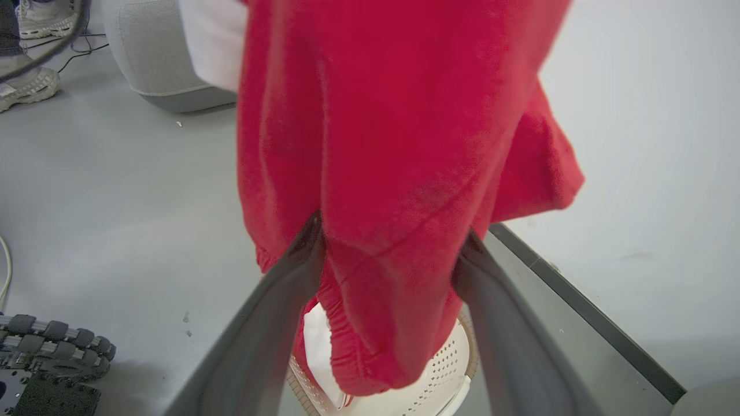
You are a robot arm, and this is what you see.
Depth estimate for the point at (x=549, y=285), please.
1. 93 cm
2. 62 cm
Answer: 2
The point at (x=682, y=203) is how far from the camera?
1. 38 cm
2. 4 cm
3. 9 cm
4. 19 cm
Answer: 1
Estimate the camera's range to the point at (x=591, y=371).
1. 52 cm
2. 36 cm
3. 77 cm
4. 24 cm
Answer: 1
